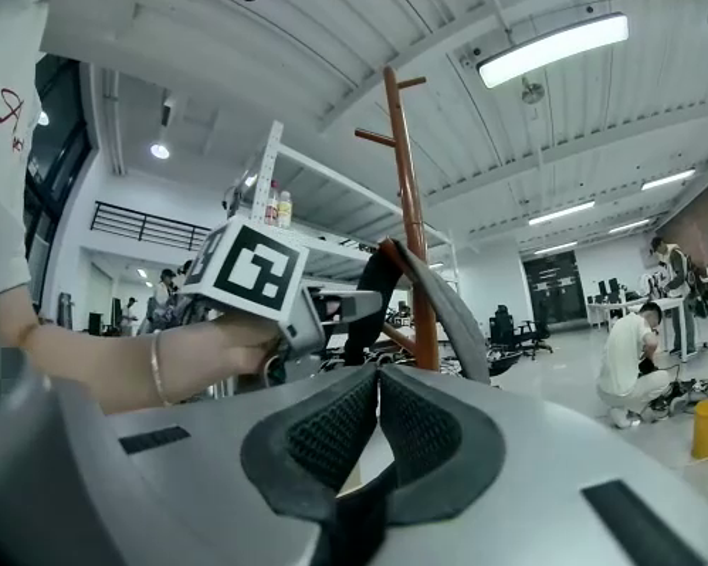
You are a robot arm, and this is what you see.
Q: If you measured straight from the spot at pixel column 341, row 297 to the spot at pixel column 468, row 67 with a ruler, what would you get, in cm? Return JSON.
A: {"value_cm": 209.6}
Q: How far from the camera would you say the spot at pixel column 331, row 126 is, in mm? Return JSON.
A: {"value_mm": 1577}
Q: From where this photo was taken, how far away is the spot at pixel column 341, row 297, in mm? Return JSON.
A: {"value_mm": 212}
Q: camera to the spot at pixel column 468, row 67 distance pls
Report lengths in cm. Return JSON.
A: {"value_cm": 104.2}
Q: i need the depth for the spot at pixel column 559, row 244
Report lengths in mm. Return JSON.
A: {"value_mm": 3749}
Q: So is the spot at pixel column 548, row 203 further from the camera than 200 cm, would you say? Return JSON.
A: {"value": true}
